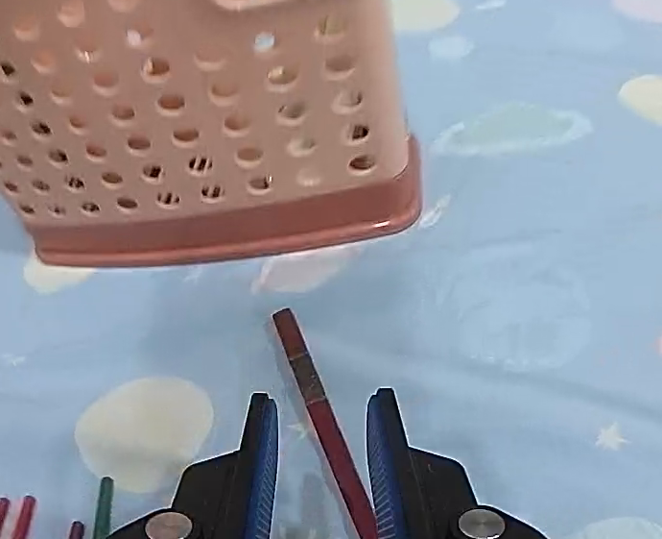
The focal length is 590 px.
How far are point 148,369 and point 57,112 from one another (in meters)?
0.101

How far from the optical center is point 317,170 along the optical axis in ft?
0.700

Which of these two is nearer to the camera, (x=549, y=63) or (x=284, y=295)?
(x=284, y=295)

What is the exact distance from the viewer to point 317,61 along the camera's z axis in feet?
0.585

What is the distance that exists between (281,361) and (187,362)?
3.6cm

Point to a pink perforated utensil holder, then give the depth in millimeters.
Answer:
[174,82], 181 millimeters

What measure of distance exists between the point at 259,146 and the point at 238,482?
0.453 feet

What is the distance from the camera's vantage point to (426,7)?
13.49 inches

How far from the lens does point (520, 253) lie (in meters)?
0.213

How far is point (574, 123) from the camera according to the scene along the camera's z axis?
25.3 centimetres

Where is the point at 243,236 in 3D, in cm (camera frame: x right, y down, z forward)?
(-3.5, -1.3, 23.6)

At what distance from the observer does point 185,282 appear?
239 millimetres

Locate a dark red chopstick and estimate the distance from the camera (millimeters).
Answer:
(317, 400), 192 millimeters

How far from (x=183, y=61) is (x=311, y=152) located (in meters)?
0.056

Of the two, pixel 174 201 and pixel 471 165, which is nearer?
pixel 174 201

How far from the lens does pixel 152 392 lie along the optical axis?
208 millimetres

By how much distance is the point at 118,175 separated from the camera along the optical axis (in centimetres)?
21.8

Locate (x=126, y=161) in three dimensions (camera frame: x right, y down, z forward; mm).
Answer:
(-76, -40, 208)

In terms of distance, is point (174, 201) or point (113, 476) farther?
point (174, 201)
